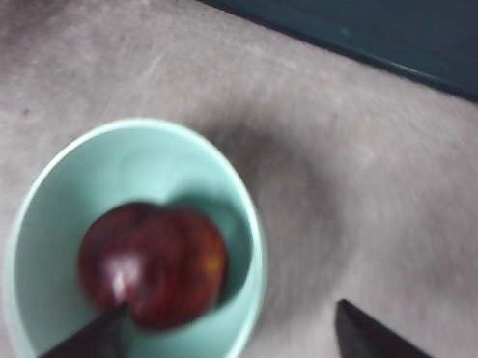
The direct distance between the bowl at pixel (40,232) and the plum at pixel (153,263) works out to 6cm.
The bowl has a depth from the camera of 20cm.
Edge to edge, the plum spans 7cm.
